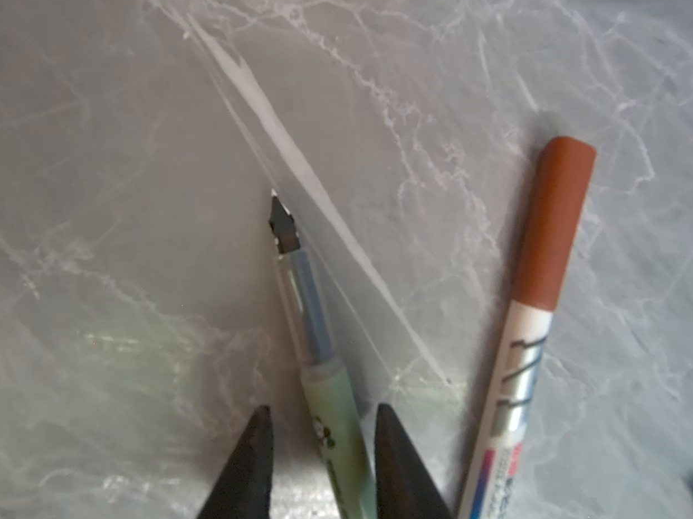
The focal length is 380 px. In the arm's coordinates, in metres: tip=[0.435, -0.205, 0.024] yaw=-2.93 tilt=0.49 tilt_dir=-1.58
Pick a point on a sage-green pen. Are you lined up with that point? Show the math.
Sage-green pen: pixel (343, 451)
Where the gripper would land: (326, 425)
Offset right in the picture ≈ 0.003 m
Offset up in the picture ≈ -0.005 m
Picture right, in the arm's axes = (cos(yaw), sin(yaw)) = (cos(-2.93), sin(-2.93)) = (-0.978, -0.210)
Picture up, in the arm's axes = (-sin(yaw), cos(yaw)) = (0.210, -0.978)
Move = offset right × picture right + offset up × picture up = 0.003 × (-0.978, -0.210) + (-0.005) × (0.210, -0.978) = (-0.004, 0.004) m
New position = tip + move = (0.435, -0.205) + (-0.004, 0.004) = (0.431, -0.201) m
Length of the move = √((-0.004)² + 0.004²) = 0.006 m
Lined up (within 0.02 m)? 0.006 < 0.02, so yes
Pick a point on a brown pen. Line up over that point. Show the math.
Brown pen: pixel (525, 341)
Where the gripper would land: (326, 425)
Offset right in the picture ≈ 0.051 m
Offset up in the picture ≈ 0.019 m
Picture right, in the arm's axes = (cos(yaw), sin(yaw)) = (cos(-2.93), sin(-2.93)) = (-0.978, -0.210)
Picture up, in the arm's axes = (-sin(yaw), cos(yaw)) = (0.210, -0.978)
Move = offset right × picture right + offset up × picture up = 0.051 × (-0.978, -0.210) + 0.019 × (0.210, -0.978) = (-0.046, -0.029) m
New position = tip + move = (0.435, -0.205) + (-0.046, -0.029) = (0.389, -0.234) m
Length of the move = √((-0.046)² + (-0.029)²) = 0.054 m
Lined up already (within 0.02 m)? 0.054 ≥ 0.02, so no
